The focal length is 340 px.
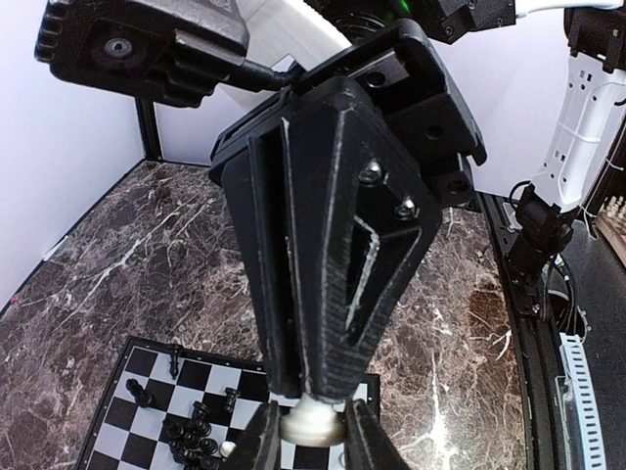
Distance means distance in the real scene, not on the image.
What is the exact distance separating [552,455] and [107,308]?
573mm

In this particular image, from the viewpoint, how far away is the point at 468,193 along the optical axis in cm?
11.4

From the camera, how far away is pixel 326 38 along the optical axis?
0.098 metres

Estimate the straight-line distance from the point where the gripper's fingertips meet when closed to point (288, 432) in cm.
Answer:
1.4

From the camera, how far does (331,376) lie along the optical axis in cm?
8.1

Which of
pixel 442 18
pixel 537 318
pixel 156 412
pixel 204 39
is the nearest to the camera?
pixel 204 39

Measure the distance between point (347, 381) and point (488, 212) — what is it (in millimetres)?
604

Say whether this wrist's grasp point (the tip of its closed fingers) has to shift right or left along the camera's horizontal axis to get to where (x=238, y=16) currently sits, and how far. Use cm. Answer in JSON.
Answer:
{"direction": "left", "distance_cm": 2.1}

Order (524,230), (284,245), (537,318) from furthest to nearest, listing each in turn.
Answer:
1. (524,230)
2. (537,318)
3. (284,245)

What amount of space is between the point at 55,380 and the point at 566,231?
667mm

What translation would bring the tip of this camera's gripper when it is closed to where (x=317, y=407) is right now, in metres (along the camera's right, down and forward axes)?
(0.001, -0.007, -0.009)

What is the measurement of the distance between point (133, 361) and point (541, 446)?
46.4cm

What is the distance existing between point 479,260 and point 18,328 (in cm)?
69.6

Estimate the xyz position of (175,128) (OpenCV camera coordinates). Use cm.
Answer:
(-29.2, -24.3, 69.7)

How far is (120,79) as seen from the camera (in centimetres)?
7.8

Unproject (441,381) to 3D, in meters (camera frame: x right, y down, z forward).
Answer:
(0.154, 0.163, 0.333)

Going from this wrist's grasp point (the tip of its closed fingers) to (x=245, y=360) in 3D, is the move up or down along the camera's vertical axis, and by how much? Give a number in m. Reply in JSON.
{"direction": "down", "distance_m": 0.076}

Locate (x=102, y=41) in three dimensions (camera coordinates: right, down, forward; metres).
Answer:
(-0.050, -0.048, 0.063)

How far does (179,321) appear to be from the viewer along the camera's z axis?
38.1 centimetres

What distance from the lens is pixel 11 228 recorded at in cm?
38.2

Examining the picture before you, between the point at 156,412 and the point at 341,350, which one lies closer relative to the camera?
the point at 341,350

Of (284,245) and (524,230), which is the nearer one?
(284,245)

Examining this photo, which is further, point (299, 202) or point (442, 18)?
point (442, 18)

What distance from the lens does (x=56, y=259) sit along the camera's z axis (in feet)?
1.432

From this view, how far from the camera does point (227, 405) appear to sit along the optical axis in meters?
0.286

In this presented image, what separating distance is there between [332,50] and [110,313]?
1.356ft

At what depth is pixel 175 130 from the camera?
699 millimetres
